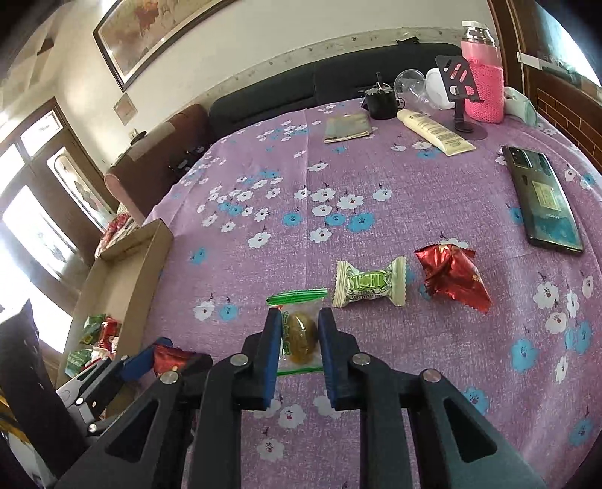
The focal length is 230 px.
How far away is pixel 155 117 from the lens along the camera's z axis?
1.619 m

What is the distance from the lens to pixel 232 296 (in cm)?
20.9

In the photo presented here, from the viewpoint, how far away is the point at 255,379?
0.067 meters

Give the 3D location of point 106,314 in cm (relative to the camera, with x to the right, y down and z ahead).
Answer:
(-31.4, 9.8, 26.5)

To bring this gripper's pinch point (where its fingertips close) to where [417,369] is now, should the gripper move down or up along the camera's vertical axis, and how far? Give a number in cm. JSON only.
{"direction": "down", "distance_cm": 3.5}

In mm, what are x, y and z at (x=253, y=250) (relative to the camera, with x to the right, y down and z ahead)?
(-50, -4, 240)

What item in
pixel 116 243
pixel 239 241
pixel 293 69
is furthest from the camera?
pixel 293 69

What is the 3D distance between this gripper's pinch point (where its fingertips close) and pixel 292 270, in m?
0.078

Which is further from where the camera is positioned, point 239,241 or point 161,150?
point 161,150

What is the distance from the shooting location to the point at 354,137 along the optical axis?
0.328 metres

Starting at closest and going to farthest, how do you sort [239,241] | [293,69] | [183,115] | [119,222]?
[239,241]
[293,69]
[183,115]
[119,222]

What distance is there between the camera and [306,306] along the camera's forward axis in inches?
4.69

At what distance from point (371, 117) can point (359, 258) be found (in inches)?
13.26

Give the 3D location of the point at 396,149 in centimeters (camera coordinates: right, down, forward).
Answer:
(12.9, -14.2, 27.2)

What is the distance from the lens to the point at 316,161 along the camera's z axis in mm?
314

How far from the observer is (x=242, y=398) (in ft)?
0.198

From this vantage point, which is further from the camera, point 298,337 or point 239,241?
point 239,241

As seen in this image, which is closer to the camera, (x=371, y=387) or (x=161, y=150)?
(x=371, y=387)

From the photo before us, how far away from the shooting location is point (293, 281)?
19.6cm

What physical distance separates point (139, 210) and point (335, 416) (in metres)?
1.449

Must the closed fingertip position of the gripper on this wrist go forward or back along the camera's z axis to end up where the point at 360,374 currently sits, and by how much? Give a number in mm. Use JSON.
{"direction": "back", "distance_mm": 61}

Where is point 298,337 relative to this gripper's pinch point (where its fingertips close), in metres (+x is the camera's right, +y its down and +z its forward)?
(-0.002, 0.002, -0.028)

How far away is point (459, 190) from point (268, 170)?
10.91 inches

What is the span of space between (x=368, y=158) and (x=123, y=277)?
0.427 metres

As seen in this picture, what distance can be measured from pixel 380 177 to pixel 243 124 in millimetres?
1450

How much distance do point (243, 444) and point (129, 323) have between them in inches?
7.13

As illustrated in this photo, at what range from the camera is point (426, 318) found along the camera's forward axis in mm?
135
